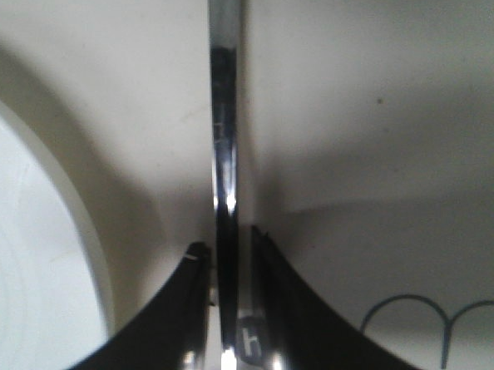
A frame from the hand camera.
| fingertip move to the plate @ <37, 303> | left 2.7 inches, down 1.0 inches, forward 0.7 inches |
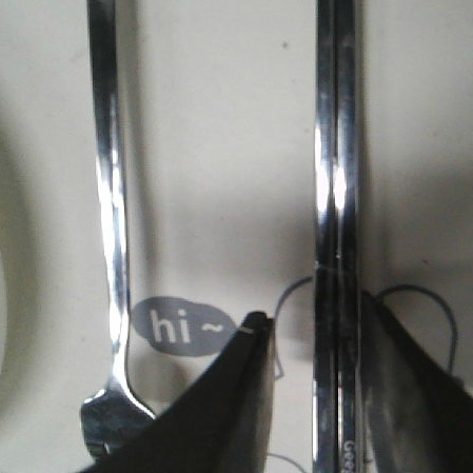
| fingertip move to the fork @ <115, 415> | left 2.2 inches, down 1.2 inches, forward 0.6 inches |
